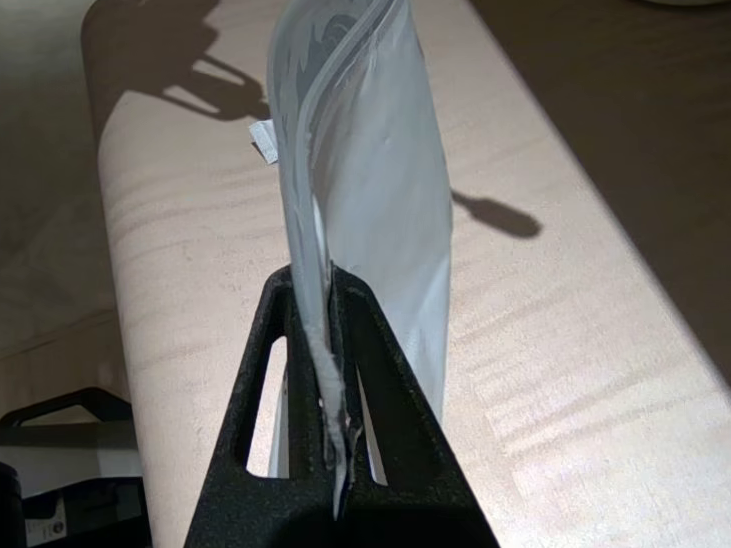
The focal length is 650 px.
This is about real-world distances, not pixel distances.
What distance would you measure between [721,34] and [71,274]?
1.155 m

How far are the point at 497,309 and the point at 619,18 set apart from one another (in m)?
0.174

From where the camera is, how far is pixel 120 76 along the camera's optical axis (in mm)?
348

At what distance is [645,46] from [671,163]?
0.226ft

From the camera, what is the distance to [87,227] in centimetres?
126.7

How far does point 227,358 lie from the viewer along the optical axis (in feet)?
0.836

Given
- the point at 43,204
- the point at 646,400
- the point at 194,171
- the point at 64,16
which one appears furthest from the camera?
the point at 64,16

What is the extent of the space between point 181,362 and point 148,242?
0.214 feet

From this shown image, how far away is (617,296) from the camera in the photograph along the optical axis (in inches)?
10.30

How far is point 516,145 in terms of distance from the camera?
306 mm

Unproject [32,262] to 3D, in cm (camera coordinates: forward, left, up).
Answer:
(123.6, 67.7, 2.6)

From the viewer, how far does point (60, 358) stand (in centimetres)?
111.6

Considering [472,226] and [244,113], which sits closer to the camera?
[472,226]

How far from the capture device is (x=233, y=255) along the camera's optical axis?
0.279m

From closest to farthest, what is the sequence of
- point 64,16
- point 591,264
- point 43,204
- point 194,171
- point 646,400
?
point 646,400 < point 591,264 < point 194,171 < point 43,204 < point 64,16

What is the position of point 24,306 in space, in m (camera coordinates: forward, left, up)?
(1.184, 0.668, -0.062)

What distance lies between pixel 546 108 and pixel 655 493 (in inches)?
6.90

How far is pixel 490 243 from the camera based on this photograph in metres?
0.277

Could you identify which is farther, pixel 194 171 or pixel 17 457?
pixel 17 457

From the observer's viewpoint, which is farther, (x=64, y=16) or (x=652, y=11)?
(x=64, y=16)

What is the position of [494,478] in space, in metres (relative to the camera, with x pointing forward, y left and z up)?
(0.225, -0.043, -0.069)

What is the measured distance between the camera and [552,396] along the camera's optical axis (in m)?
0.240

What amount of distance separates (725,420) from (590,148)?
127 mm
